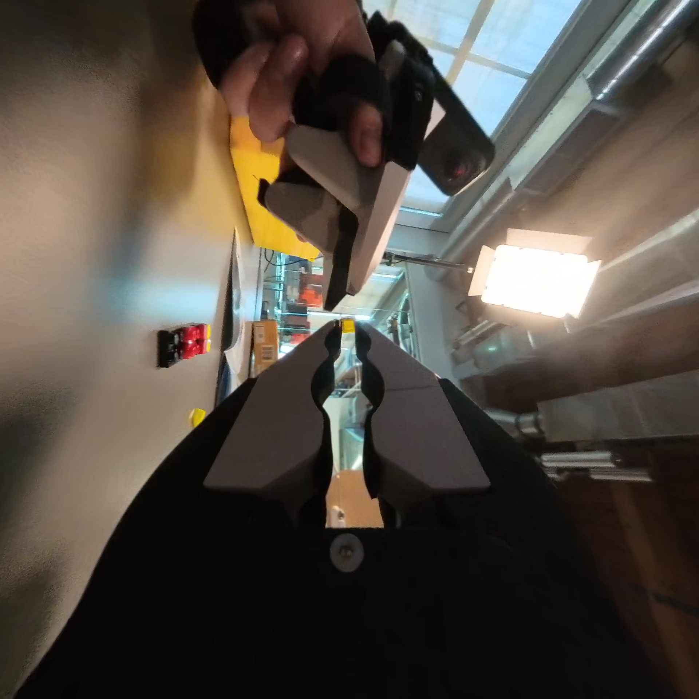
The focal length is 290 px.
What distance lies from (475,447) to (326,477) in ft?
0.13

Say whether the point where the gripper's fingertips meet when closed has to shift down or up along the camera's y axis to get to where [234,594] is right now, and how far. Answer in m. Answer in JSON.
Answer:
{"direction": "down", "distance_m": 0.051}

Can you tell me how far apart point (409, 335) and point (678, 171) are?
2927 millimetres

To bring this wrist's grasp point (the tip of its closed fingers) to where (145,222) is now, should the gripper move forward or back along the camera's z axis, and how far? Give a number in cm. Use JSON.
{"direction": "back", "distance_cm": 4.7}

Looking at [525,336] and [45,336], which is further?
[525,336]

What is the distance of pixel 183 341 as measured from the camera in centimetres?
14.0

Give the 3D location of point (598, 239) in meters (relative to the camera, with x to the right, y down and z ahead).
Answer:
(1.907, -0.840, 2.244)

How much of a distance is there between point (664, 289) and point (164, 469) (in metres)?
2.29

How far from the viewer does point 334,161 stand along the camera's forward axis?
0.14m

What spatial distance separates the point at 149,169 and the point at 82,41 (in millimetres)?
39

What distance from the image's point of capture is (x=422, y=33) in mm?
2211

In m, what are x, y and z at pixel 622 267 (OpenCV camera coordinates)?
(1.631, -0.491, 1.753)

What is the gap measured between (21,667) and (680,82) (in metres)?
3.21

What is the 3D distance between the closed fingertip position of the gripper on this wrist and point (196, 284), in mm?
96

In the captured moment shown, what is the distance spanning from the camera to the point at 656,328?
6.263 ft

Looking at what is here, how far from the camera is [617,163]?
211.5 cm

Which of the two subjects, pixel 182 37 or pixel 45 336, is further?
pixel 182 37

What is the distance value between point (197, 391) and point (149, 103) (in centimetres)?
14.6

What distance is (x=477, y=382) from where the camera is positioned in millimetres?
3480

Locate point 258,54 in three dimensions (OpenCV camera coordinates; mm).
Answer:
(-44, -144, 142)

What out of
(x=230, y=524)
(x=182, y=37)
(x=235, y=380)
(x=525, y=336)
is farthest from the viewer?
(x=525, y=336)

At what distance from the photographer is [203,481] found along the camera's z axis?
6.6 centimetres

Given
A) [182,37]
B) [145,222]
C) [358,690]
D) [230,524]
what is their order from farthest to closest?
[182,37]
[145,222]
[230,524]
[358,690]

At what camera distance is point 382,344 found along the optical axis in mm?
113

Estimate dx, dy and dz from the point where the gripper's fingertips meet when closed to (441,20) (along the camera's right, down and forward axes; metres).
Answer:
(0.675, -2.399, 2.000)

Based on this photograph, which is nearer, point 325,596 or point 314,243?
point 325,596

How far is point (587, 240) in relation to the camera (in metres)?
0.90
